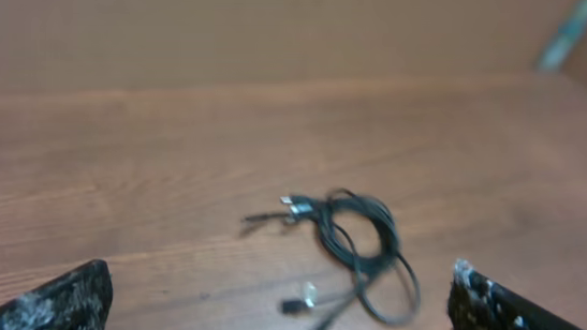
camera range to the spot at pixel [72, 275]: 7.9 cm
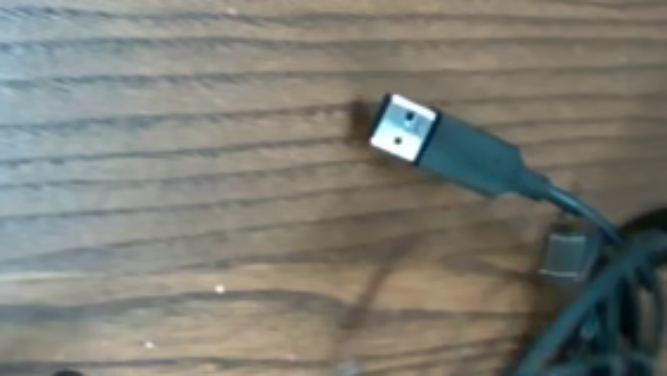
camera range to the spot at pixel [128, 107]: 14.4 cm
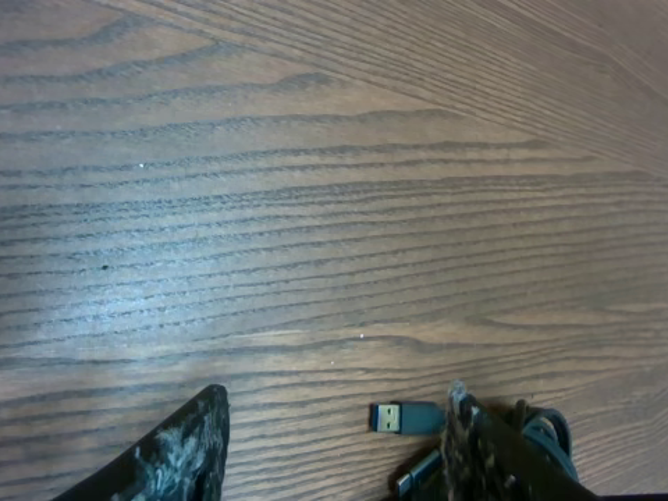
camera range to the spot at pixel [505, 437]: 7.1 cm
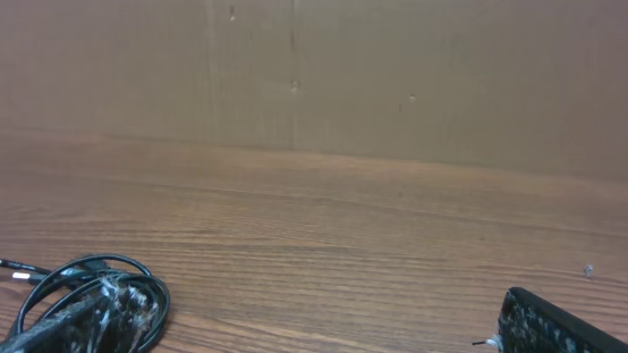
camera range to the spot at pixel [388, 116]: 58.1 cm
